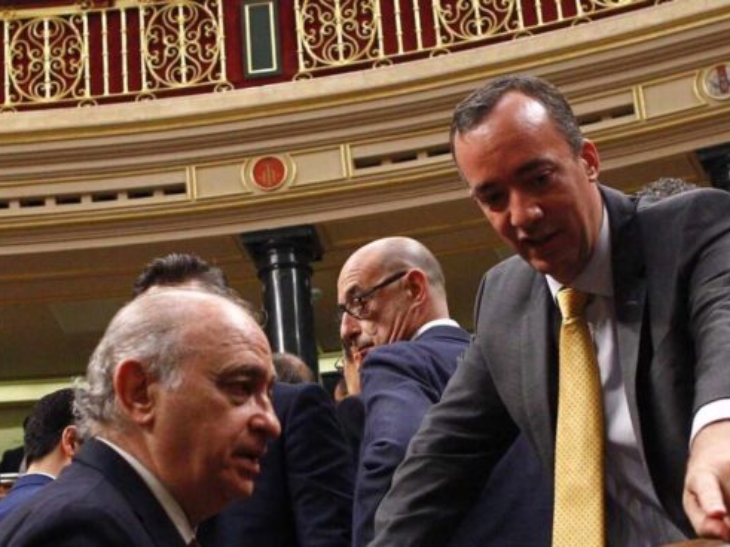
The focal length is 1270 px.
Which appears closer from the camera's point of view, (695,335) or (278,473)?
(695,335)

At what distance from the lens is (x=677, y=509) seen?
58.5 inches

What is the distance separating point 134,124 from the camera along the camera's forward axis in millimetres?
7653

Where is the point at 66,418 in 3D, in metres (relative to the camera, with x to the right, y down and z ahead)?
(-0.73, 0.35, 3.12)

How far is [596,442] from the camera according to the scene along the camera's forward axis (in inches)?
60.4

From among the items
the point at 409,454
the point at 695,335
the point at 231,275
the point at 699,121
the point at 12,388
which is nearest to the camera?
the point at 695,335

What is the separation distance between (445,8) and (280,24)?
106cm

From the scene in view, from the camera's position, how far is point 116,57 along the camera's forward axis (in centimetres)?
807

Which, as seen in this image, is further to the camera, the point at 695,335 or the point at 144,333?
the point at 144,333

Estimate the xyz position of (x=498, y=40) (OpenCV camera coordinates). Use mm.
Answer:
(794, -1381, 7497)

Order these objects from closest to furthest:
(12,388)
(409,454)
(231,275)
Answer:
(409,454) < (231,275) < (12,388)

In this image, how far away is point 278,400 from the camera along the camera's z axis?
94.2 inches

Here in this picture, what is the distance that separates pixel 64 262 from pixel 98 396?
6.40 meters

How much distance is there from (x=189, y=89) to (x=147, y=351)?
20.7ft

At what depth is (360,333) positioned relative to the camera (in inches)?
110

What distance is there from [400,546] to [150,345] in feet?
1.45

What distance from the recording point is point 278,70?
7.85 meters

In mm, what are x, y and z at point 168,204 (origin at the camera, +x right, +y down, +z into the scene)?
(-1186, -418, 7690)

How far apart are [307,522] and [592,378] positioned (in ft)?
2.90

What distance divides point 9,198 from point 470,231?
2.83m

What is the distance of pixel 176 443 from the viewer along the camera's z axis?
173 cm

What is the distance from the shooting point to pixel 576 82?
7213 mm

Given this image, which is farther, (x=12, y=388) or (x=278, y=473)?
(x=12, y=388)
